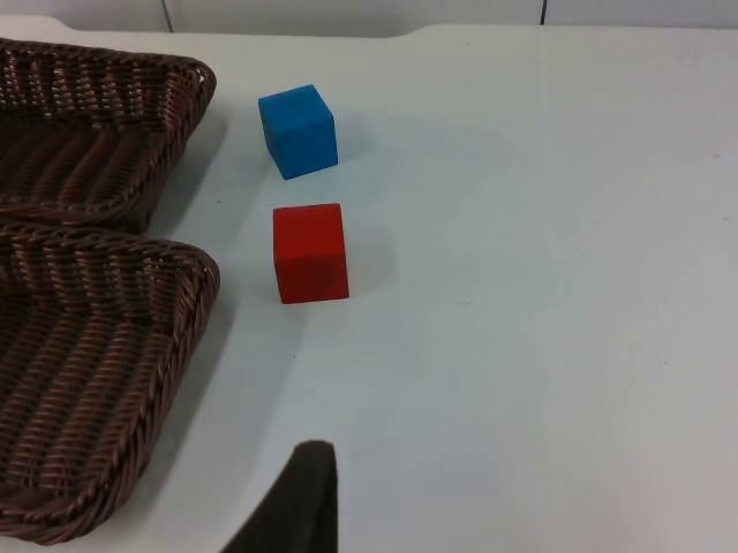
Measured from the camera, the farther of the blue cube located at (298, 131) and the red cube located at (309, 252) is the blue cube.
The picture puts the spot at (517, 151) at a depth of 0.594 metres.
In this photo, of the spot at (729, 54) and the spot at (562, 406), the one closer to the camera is the spot at (562, 406).
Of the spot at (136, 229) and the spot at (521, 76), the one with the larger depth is the spot at (521, 76).
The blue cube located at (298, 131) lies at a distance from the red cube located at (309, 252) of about 0.135 metres.
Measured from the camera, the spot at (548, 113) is 0.626 metres away.
